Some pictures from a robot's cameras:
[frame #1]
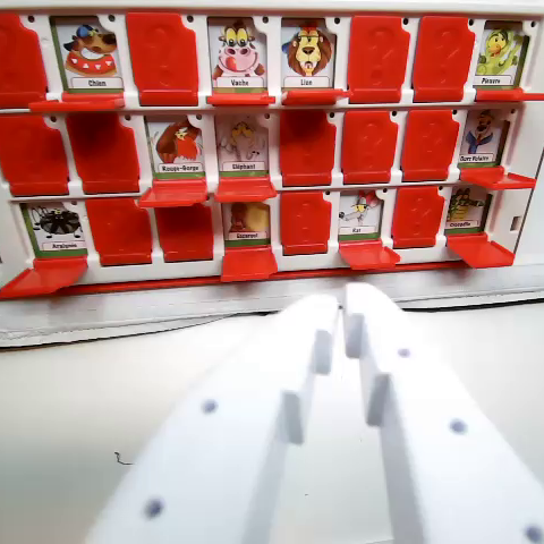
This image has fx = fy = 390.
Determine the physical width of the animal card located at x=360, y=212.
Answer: roughly 0.9 in
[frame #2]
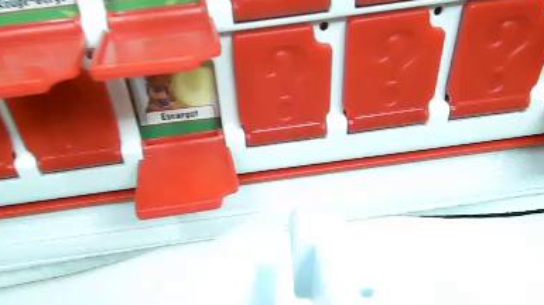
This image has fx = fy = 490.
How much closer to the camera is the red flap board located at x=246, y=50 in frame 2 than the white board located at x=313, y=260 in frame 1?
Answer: 3.6 in
